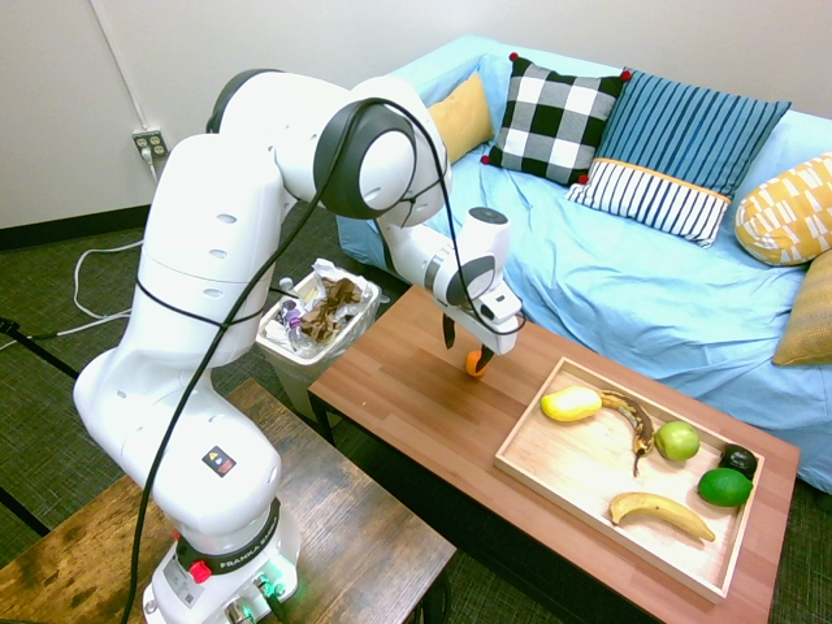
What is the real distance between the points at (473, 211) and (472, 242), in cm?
6.9
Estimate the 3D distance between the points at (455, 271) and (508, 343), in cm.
22.1
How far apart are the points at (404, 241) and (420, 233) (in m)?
0.17
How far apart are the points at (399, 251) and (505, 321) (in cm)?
23.8
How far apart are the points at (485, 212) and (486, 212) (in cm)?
0.3
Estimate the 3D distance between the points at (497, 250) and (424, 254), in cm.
12.4
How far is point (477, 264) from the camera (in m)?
0.84
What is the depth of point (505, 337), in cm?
95.4
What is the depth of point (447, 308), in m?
1.06
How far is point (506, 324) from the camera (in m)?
0.95
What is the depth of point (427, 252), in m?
0.86
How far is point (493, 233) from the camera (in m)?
0.86
